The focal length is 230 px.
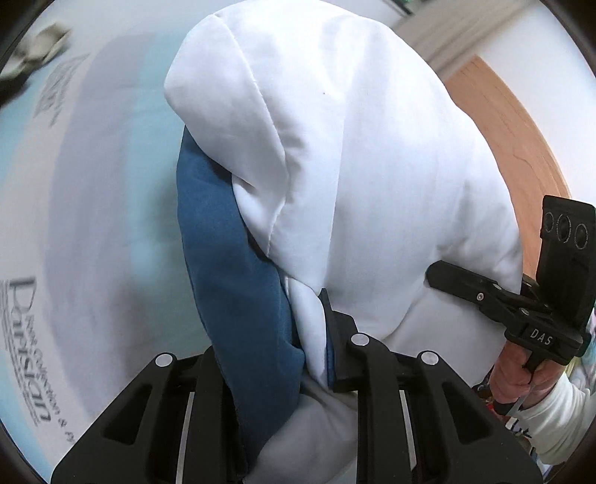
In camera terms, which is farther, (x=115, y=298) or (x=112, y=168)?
(x=112, y=168)

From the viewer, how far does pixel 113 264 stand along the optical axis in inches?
9.19

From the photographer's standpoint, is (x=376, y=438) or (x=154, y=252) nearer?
(x=376, y=438)

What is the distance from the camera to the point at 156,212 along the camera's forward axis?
0.282 m

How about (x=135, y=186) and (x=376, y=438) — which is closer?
(x=376, y=438)

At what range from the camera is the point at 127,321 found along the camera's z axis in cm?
21.9

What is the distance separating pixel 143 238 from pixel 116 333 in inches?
5.24

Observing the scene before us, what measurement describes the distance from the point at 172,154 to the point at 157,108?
14.0 centimetres

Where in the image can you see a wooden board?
[514,134]

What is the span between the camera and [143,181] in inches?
11.50

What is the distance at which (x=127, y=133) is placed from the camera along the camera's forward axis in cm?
30.1

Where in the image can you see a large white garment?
(373, 168)

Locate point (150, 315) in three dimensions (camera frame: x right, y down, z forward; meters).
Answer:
(-0.179, 0.084, 0.233)

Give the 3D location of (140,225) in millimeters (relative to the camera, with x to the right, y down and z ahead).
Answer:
(-214, -29, 263)

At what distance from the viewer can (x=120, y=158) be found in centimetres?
28.5

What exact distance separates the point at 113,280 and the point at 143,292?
0.168ft

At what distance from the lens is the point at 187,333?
9.47 inches

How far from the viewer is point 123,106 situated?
304 millimetres

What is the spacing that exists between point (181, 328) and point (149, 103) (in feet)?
1.448
